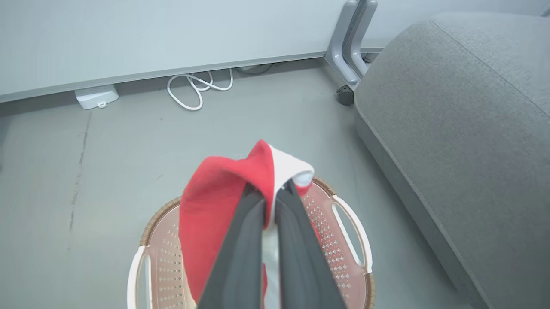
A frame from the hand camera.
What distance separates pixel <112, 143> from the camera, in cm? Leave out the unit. 49.7
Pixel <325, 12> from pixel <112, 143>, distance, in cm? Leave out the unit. 65.5
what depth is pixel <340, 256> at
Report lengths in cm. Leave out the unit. 33.3
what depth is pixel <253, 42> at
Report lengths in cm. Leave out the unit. 57.5
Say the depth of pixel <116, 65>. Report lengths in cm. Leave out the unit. 48.7
